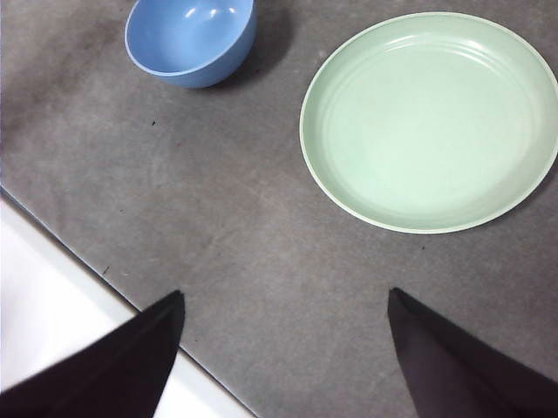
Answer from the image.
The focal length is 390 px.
**Okay, the spot at pixel (505, 84) versus the spot at pixel (88, 220): which one's closer to the camera? Tell me briefly.**
Should be the spot at pixel (505, 84).

**Compare the depth of the spot at pixel (225, 193) and the bowl at (190, 39). Which is farther? Tell me briefly.**
The bowl at (190, 39), I'd say.

**Which one is more in the foreground, the spot at pixel (287, 374) or the spot at pixel (193, 109)? Tell me briefly.**
the spot at pixel (287, 374)

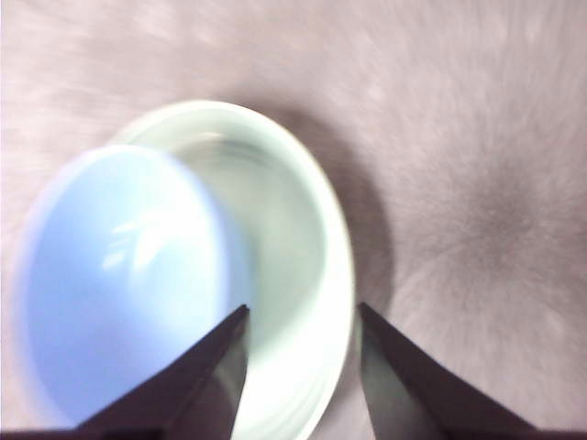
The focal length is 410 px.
**Okay, the spot at pixel (345, 195) versus the bowl at (119, 284): which one's closer to the camera? Tell me briefly.**
Should be the spot at pixel (345, 195).

**Which one is more in the foreground, the spot at pixel (487, 253) or the spot at pixel (376, 192)? Tell me briefly.**
the spot at pixel (487, 253)

